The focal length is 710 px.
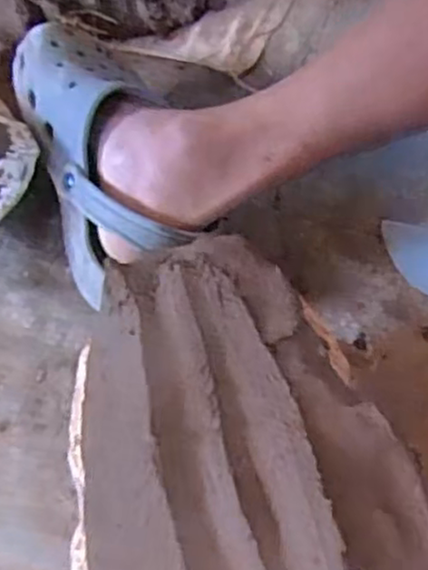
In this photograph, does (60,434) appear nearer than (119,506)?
No

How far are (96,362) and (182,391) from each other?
61mm

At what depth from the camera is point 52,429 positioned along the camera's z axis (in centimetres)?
53.1

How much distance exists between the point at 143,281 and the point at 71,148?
15.3 centimetres

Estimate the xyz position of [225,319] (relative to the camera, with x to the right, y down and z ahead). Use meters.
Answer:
(0.008, 0.020, 0.440)

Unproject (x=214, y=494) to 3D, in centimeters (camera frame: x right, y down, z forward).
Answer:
(0.1, 11.5, 40.9)

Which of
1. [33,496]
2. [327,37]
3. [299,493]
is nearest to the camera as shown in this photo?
[299,493]

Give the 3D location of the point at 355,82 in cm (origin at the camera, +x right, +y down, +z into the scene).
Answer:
(10.0, -14.3, 48.7)

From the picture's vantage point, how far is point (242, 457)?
418 millimetres

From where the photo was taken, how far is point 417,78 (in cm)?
48.7

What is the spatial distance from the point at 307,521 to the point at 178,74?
47.1 centimetres

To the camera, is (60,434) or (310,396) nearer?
(310,396)

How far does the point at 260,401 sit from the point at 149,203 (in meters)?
0.167

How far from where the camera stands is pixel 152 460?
0.420 m

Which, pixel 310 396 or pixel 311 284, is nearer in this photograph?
pixel 310 396

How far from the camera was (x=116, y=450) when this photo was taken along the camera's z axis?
43.2 cm

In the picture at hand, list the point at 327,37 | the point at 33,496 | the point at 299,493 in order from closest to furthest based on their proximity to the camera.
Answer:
the point at 299,493
the point at 33,496
the point at 327,37

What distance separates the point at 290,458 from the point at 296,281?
0.175m

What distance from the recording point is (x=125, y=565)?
40.5 centimetres

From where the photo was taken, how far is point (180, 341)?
1.443ft

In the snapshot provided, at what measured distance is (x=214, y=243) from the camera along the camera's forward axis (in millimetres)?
453

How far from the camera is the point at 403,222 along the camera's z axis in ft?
1.884

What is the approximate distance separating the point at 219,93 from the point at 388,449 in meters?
0.411
